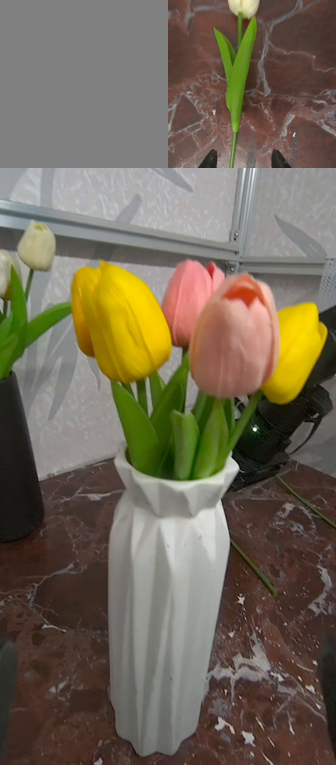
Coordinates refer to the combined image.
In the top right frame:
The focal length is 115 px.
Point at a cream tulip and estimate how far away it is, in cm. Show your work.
Position in the image: (244, 0)
Endpoints: (228, 3), (259, 3)
Size in pixels = 259 - 228 = 31 px
Physical size ≈ 3.6 cm
Depth = focal length · physical size / size in pixels = 115 · 3.6 / 31 = 13.4 cm
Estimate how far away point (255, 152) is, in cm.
14.3
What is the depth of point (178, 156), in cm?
14.9
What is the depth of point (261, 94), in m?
0.143
